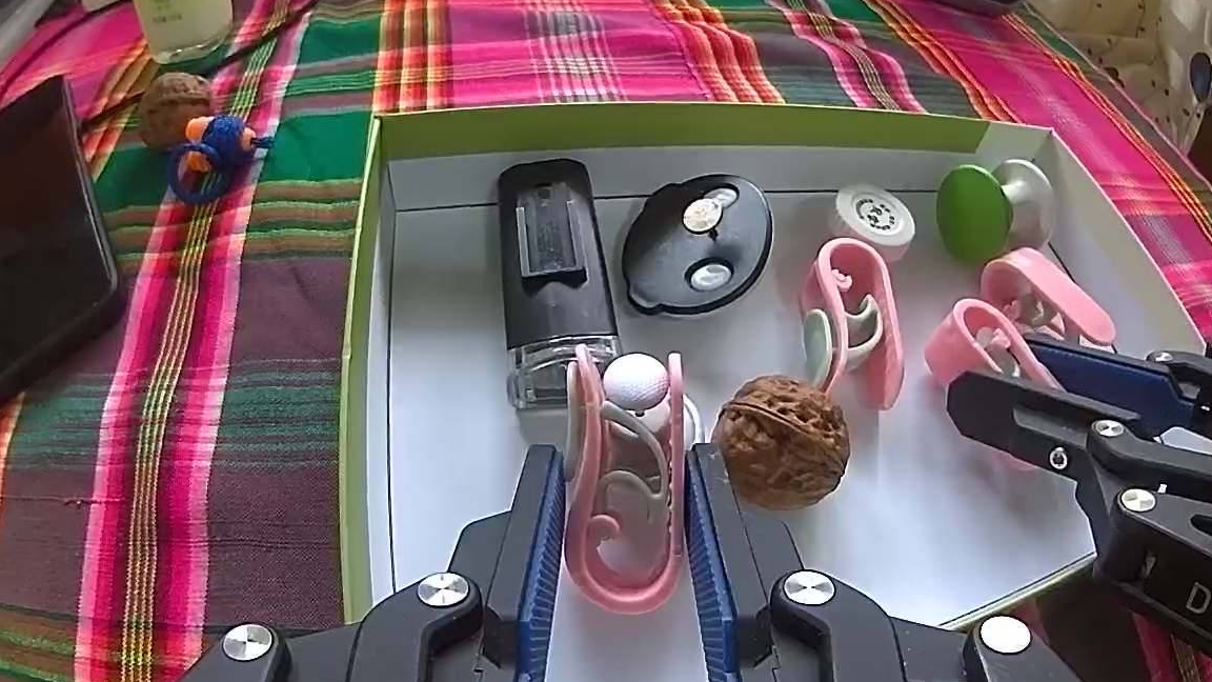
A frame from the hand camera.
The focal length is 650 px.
**Question:** Does the black oval fob measure over 1.7 centimetres across?
**Answer:** yes

**Question:** For the black oval fob to reach the walnut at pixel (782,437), which vertical direction in the image does it need to move?
**Answer:** down

